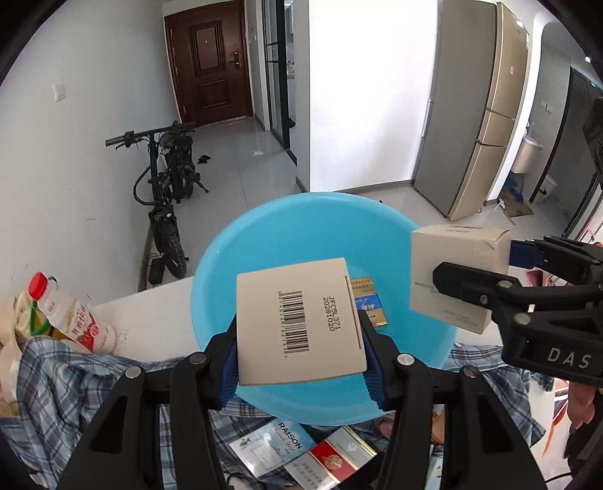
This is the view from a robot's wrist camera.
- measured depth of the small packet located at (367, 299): 33.0 cm.
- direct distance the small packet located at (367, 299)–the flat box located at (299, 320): 26.6 cm.
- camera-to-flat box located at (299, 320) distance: 8.7 cm.
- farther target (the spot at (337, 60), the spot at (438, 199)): The spot at (438, 199).
